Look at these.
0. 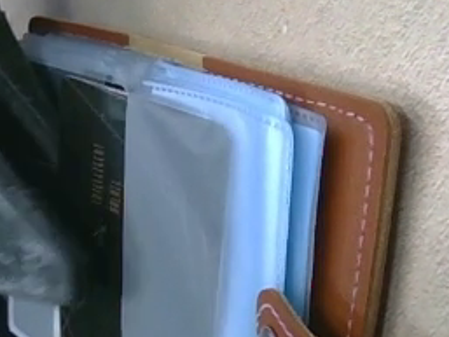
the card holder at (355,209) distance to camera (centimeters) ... 12.3
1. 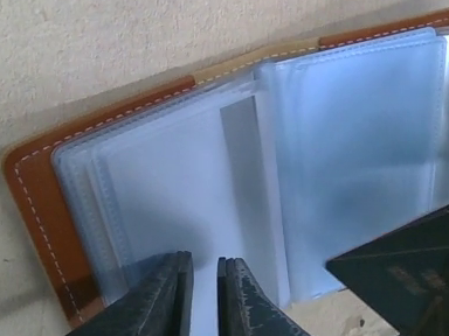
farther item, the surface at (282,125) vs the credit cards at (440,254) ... surface at (282,125)
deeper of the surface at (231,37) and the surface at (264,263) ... surface at (264,263)
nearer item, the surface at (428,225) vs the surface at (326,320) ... surface at (428,225)
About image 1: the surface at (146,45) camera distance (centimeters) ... 13.9
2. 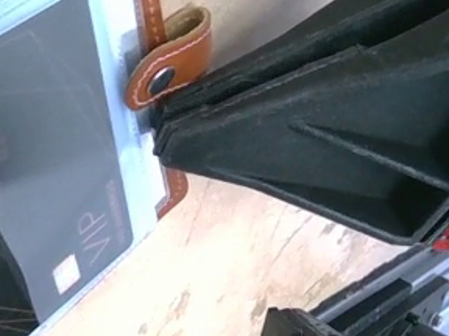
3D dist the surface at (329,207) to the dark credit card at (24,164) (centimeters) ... 9.0
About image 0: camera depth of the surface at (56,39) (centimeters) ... 21.4
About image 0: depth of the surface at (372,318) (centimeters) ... 12.5
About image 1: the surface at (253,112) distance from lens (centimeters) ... 15.3
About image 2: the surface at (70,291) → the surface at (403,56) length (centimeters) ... 10.9
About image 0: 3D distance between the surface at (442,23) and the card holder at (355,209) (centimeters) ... 3.2
